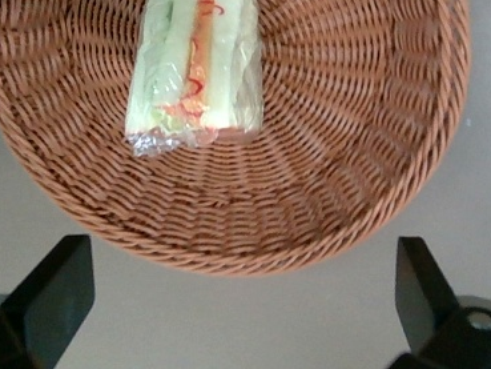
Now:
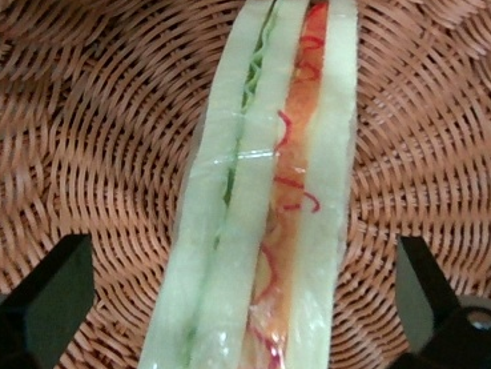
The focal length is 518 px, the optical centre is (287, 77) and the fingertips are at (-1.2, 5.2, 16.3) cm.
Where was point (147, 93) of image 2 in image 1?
out of view
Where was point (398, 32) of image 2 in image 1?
out of view
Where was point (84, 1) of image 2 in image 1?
out of view
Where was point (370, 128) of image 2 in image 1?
out of view
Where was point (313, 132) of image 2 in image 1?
out of view
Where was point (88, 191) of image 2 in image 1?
[100, 60]
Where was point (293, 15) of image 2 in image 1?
out of view
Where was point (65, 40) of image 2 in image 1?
out of view
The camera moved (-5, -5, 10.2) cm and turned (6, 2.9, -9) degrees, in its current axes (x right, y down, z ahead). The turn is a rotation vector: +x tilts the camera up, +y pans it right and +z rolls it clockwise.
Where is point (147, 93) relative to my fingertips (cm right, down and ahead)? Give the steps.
Same point in image 1: out of view, so can't triangulate
Depth ≈ 23.2 cm
Right of the camera = (x − centre x) × depth / focal length = (147 − 287) × 23.2 / 518 = -6.3 cm
Down from the camera = (y − centre y) × depth / focal length = (93 − 77) × 23.2 / 518 = 0.7 cm
Offset = (right, down, depth) − fingertips = (-6.3, 0.7, 23.2) − (-1.2, 5.2, 16.3) = (-5.1, -4.5, 6.9) cm
Between the fingers? no
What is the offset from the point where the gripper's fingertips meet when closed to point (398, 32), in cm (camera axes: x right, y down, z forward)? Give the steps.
Same point in image 1: out of view, so can't triangulate
Depth ≈ 22.2 cm
Right of the camera = (x − centre x) × depth / focal length = (398 − 287) × 22.2 / 518 = 4.8 cm
Down from the camera = (y − centre y) × depth / focal length = (32 − 77) × 22.2 / 518 = -1.9 cm
Offset = (right, down, depth) − fingertips = (4.8, -1.9, 22.2) − (-1.2, 5.2, 16.3) = (6.0, -7.1, 5.9) cm
Between the fingers? no
